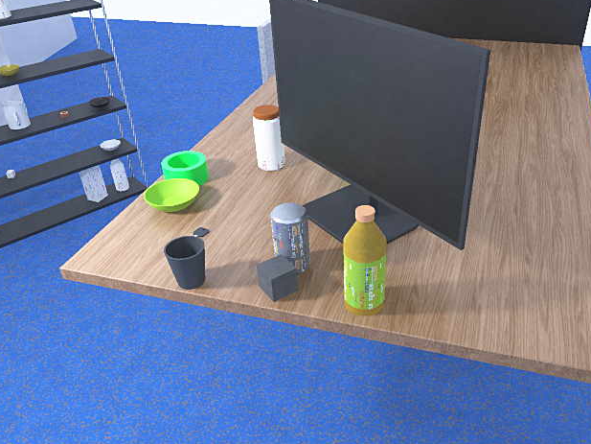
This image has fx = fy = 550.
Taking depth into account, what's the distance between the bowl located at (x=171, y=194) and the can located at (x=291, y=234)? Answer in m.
Approximately 0.43 metres
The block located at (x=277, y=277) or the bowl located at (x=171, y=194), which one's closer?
The block
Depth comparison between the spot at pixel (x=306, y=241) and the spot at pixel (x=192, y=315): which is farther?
The spot at pixel (x=192, y=315)
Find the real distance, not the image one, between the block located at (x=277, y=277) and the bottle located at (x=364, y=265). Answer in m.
Approximately 0.17 metres
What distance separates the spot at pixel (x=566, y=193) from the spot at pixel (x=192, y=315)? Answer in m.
Approximately 1.51 metres
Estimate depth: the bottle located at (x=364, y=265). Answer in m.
Approximately 0.87 metres
